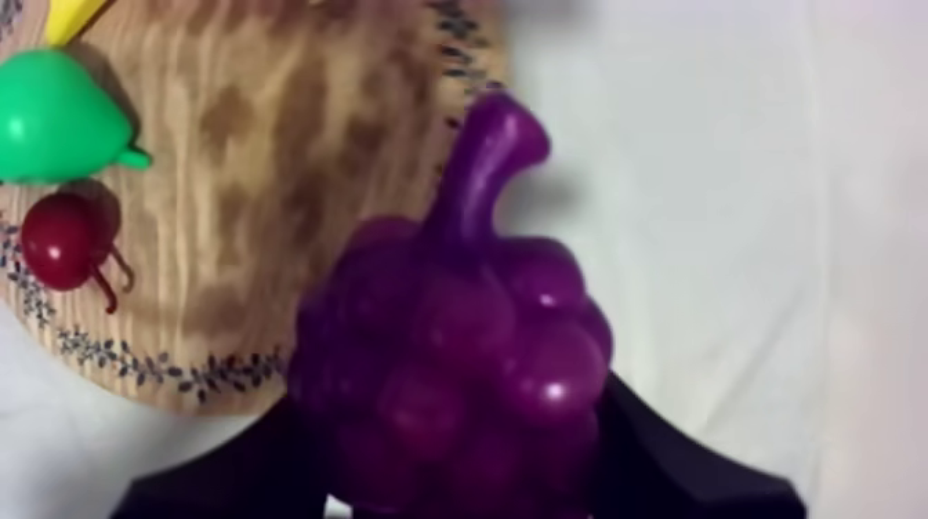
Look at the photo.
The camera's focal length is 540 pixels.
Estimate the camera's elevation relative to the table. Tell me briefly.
It's 26 cm up.

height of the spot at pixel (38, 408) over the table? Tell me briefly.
Its height is 0 cm.

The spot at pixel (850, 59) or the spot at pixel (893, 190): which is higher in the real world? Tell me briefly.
The spot at pixel (893, 190) is higher.

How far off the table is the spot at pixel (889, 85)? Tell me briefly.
Its height is 4 cm.

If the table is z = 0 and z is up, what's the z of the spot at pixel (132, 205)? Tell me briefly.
It's 0 cm up.

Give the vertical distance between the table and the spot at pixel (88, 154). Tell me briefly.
Its height is 3 cm.

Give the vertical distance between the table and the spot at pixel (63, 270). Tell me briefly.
It's 4 cm up.

